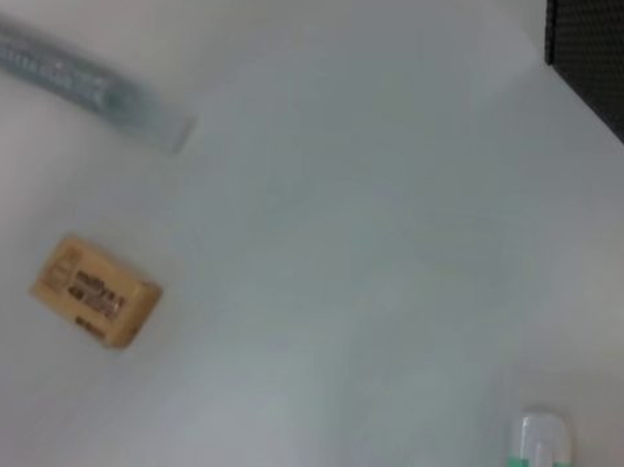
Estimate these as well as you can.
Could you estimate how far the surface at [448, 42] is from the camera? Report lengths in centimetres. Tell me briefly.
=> About 23.7 cm from the camera.
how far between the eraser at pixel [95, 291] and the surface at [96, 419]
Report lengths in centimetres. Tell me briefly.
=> Roughly 3.9 cm.
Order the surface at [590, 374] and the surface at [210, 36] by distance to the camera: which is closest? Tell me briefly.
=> Looks like the surface at [590, 374].
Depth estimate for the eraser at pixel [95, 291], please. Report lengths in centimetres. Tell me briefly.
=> Roughly 23.8 cm from the viewpoint.
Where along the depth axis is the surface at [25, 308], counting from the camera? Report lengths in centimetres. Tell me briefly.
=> The depth is 25.6 cm.
